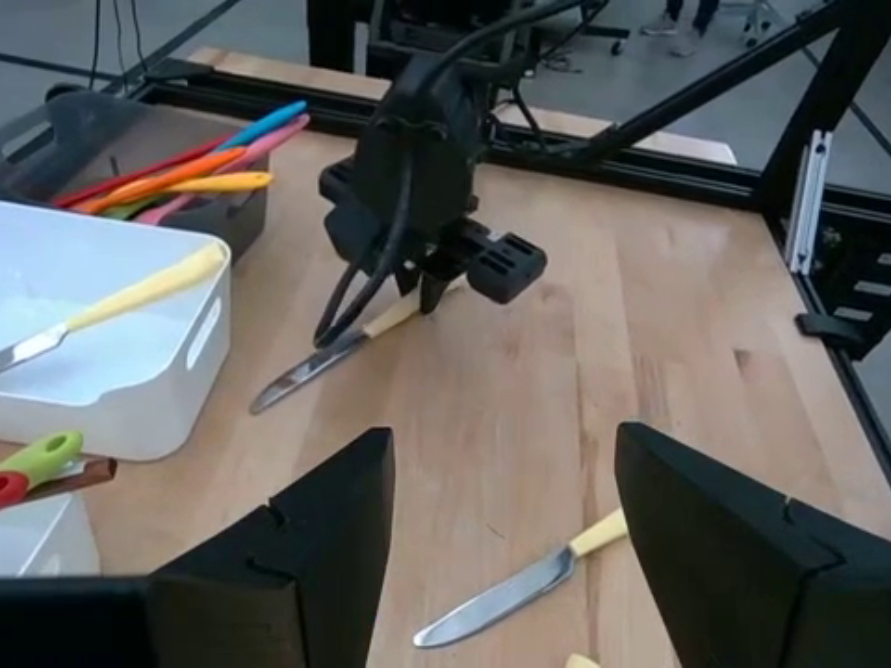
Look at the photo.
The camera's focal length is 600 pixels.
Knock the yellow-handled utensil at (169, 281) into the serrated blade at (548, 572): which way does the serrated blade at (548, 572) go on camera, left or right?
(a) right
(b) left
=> (a) right
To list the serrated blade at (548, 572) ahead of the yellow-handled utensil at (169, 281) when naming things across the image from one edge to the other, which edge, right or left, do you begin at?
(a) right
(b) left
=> (a) right
